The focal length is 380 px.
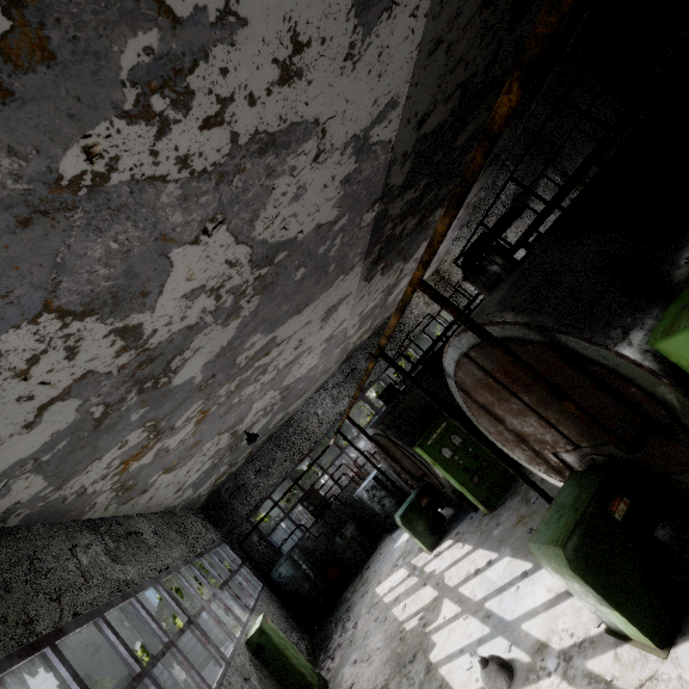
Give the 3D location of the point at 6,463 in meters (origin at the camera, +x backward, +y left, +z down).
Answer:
(-4.86, 4.38, 1.54)

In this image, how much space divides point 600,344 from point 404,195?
7.04 metres

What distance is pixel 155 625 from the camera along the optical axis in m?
7.08

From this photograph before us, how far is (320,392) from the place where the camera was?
780 inches

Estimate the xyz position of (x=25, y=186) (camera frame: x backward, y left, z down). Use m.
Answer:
(-2.89, 2.43, -1.20)

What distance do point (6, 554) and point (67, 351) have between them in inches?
139

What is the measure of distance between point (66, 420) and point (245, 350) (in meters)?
3.80

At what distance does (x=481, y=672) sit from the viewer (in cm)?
552

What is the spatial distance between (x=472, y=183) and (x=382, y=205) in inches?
248

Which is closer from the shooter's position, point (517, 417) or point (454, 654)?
point (517, 417)

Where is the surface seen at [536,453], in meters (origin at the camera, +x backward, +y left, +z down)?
(-5.99, -2.99, 1.70)

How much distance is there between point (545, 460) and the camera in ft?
19.6

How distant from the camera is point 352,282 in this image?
37.5 feet

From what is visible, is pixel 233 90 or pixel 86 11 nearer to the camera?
pixel 86 11

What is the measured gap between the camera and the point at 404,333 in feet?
70.7

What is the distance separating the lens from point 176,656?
22.8 ft

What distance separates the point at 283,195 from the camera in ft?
18.4

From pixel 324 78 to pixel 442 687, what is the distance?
933 centimetres

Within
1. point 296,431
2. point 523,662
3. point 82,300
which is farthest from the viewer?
point 296,431

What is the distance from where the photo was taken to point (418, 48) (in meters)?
5.74

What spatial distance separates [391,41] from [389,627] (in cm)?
1219

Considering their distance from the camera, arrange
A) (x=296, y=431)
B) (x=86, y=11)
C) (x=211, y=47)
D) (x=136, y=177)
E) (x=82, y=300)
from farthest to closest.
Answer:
(x=296, y=431)
(x=82, y=300)
(x=136, y=177)
(x=211, y=47)
(x=86, y=11)

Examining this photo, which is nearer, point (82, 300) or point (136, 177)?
point (136, 177)
